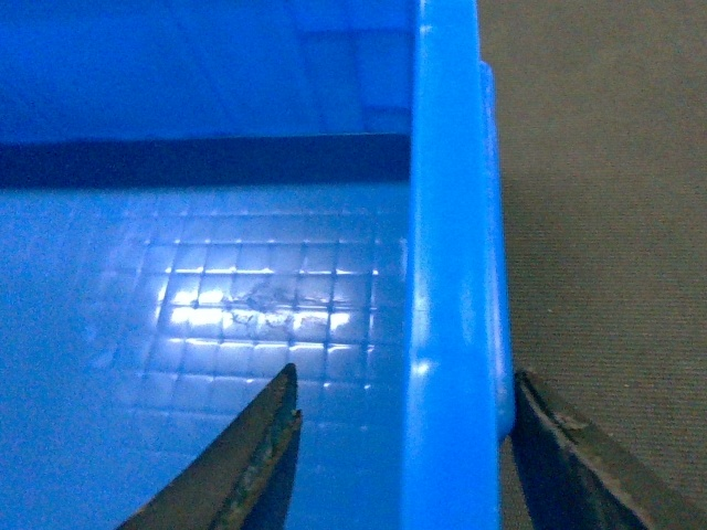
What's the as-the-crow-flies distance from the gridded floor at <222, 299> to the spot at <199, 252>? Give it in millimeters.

40 mm.

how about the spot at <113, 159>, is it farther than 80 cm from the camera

Nope.

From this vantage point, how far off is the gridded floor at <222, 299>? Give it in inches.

10.7 in.

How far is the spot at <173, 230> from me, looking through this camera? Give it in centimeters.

29.8 cm.

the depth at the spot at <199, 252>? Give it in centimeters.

28.8 cm.

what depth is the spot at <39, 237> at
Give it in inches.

12.2 in.

